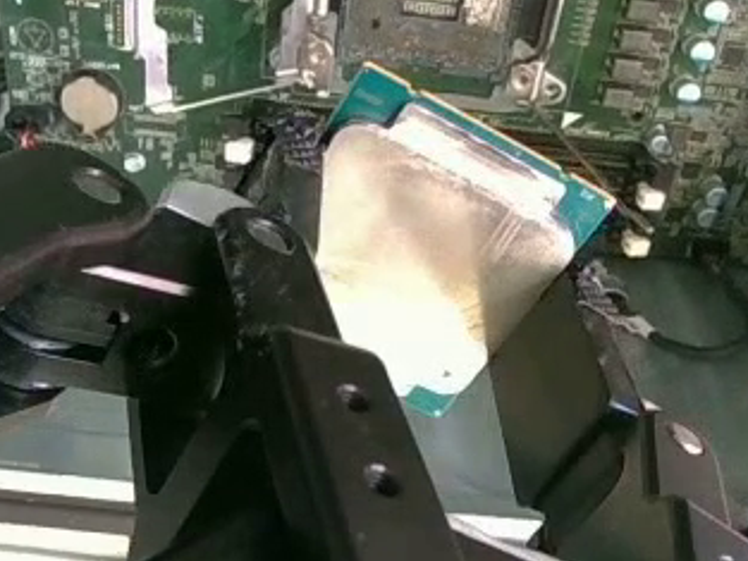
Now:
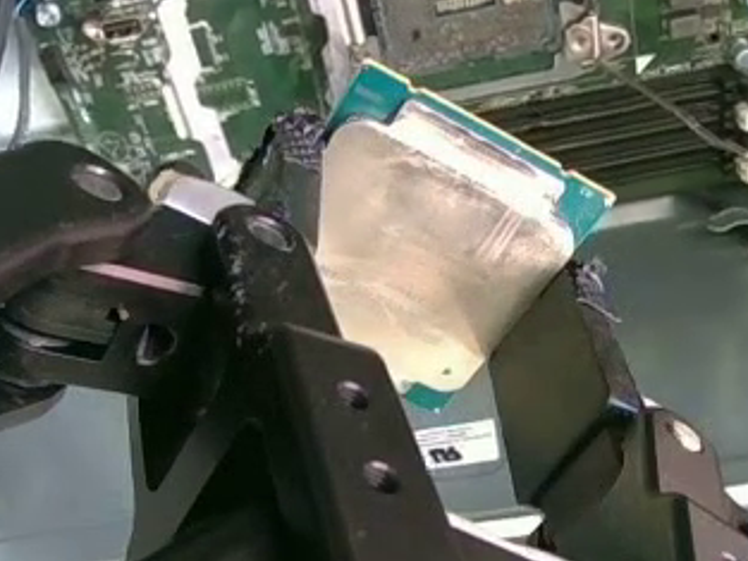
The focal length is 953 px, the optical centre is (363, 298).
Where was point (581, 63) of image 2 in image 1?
[517, 101]
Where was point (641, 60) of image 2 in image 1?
[569, 116]
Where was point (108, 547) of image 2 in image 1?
out of view
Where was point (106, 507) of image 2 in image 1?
out of view
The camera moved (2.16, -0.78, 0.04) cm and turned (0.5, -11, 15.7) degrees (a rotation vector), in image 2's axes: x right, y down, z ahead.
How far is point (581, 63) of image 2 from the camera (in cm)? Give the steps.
Match in image 1: (517, 101)
Lens distortion: small
With the camera's turn undone = (517, 101) rotated by (-0.5, 11, -15.7) degrees = (648, 39)
Parallax in x = 648 - 581 = 67 px
Pixels from centre = 648 - 363 = 285 px
Depth = (focal length · move right - pixels from centre · move ahead) / parallax = (953 · 2.16 - 285 · 0.04) / 67 = (2058.48 - 11.4) / 67 = 2047.08 / 67 = 30.6 cm
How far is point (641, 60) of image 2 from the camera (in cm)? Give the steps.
Match in image 1: (569, 116)
Lens distortion: small
With the camera's turn undone = (569, 116) rotated by (-0.5, 11, -15.7) degrees = (707, 37)
Parallax in x = 707 - 641 = 66 px
Pixels from centre = 707 - 363 = 344 px
Depth = (focal length · move right - pixels from centre · move ahead) / parallax = (953 · 2.16 - 344 · 0.04) / 66 = (2058.48 - 13.76) / 66 = 2044.72 / 66 = 31.0 cm
